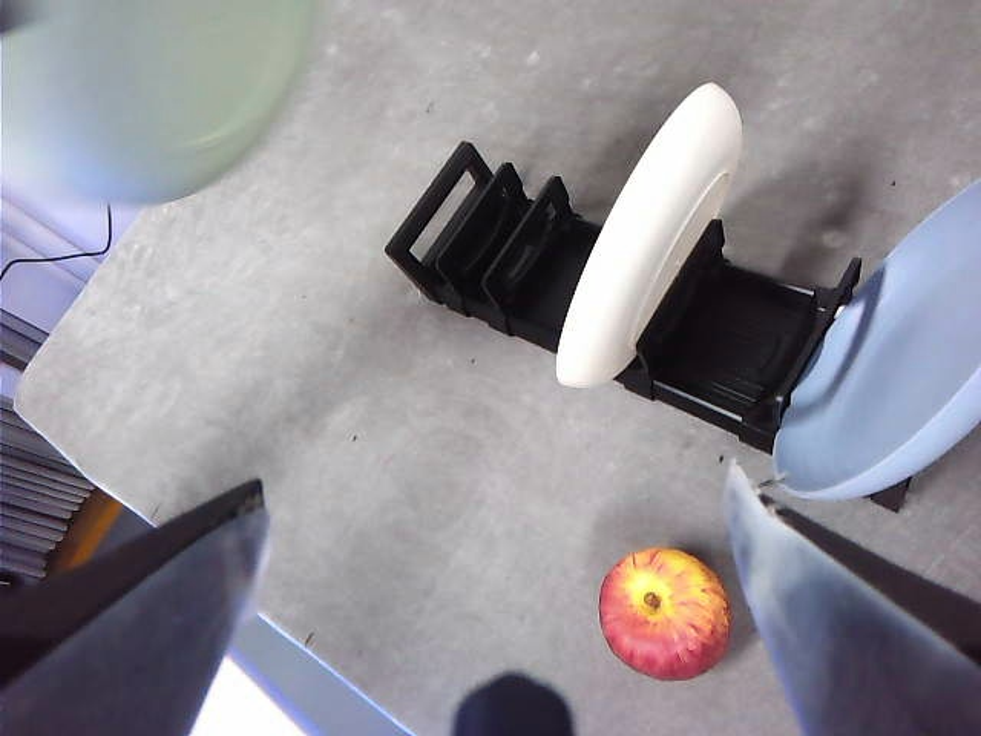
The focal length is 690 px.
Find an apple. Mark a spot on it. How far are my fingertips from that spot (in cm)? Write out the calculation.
Where the fingertips would meet: at (502, 499), depth ≈ 13.4 cm
Apple: at (662, 615), depth ≈ 37.8 cm
Forward = object depth - fingertip depth = 37.8 - 13.4 = 24.4 cm
Right of the fingertips ≈ 8.7 cm
Down from the fingertips ≈ 11.0 cm
Straight-line distance = √(forward² + right² + down²) = √(24.4² + 8.7² + 11.0²) = 28.1 cm
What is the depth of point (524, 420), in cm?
53.1
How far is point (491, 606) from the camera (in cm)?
47.7
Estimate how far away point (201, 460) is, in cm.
64.4
